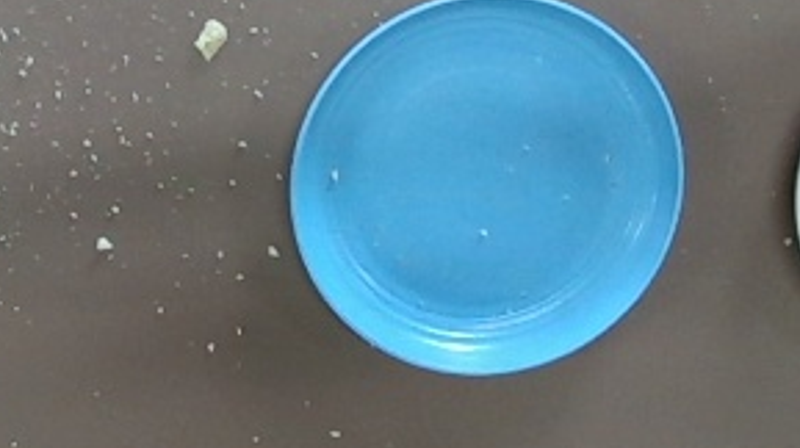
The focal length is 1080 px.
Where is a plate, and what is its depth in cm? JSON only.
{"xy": [485, 161], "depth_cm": 55.1}
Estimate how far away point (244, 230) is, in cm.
56.4
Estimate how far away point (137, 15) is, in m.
0.540
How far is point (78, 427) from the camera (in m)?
0.584
